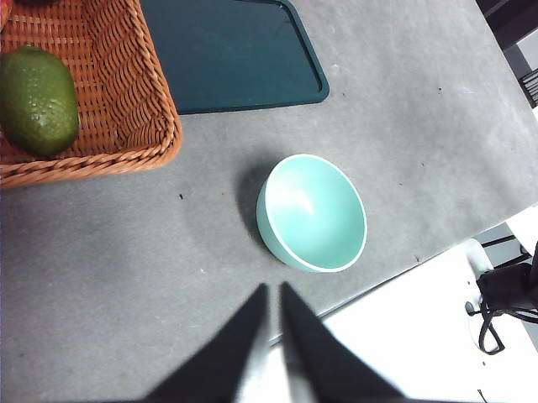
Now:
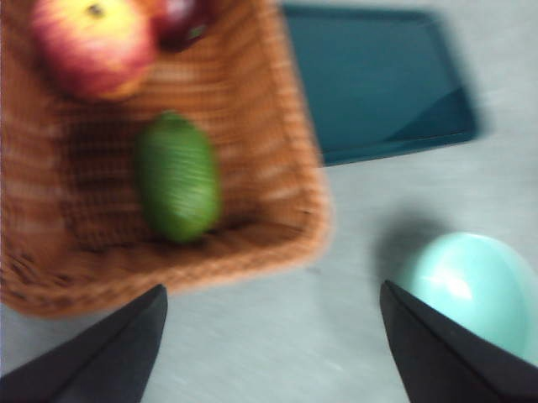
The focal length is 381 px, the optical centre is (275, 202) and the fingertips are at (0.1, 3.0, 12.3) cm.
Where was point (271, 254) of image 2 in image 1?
[132, 156]
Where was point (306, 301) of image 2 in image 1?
[173, 220]
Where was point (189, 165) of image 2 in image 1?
[47, 80]
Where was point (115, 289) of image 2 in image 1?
out of view
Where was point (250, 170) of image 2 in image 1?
[111, 106]
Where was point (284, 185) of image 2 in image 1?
[141, 112]
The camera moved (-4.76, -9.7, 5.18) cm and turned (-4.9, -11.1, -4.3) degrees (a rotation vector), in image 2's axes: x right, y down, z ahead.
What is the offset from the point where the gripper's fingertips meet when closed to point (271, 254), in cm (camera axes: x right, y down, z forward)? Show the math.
Match in image 1: (132, 156)
Lens distortion: small
With the camera's turn undone = (132, 156) rotated by (4.9, 11.1, 4.3) degrees = (215, 118)
Disparity in y = 118 - 254 = -136 px
Pixels from centre = 118 - 202 = -84 px
Depth = (focal length * move down - pixels from centre * move ahead) / disparity = (381 * (-9.7) - (-84) * 5.18) / (-136) = (-3695.7 - (-435.12)) / (-136) = -3260.58 / (-136) = 24.0 cm
Right of the camera = (x - centre x) * depth / focal length = (271 - 275) * 24.0 / 381 = -0.3 cm
Down from the camera = (y - centre y) * depth / focal length = (254 - 202) * 24.0 / 381 = 3.3 cm
Offset = (right, down, depth) - fingertips = (-0.3, 3.3, 24.0) - (0.1, 3.0, 12.3) = (-0.4, 0.3, 11.7) cm
Would closing now pinch that exact spot? no
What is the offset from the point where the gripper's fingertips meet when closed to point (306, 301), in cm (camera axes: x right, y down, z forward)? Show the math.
Match in image 1: (173, 220)
Lens distortion: small
With the camera's turn undone = (173, 220) rotated by (4.9, 11.1, 4.3) degrees = (249, 183)
Disparity in y = 183 - 301 = -118 px
Pixels from centre = 183 - 202 = -19 px
Depth = (focal length * move down - pixels from centre * move ahead) / disparity = (381 * (-9.7) - (-19) * 5.18) / (-118) = (-3695.7 - (-98.42)) / (-118) = -3597.28 / (-118) = 30.5 cm
Right of the camera = (x - centre x) * depth / focal length = (306 - 275) * 30.5 / 381 = 2.5 cm
Down from the camera = (y - centre y) * depth / focal length = (301 - 202) * 30.5 / 381 = 7.9 cm
Offset = (right, down, depth) - fingertips = (2.5, 7.9, 30.5) - (0.1, 3.0, 12.3) = (2.4, 4.9, 18.2) cm
Would closing now pinch that exact spot? no
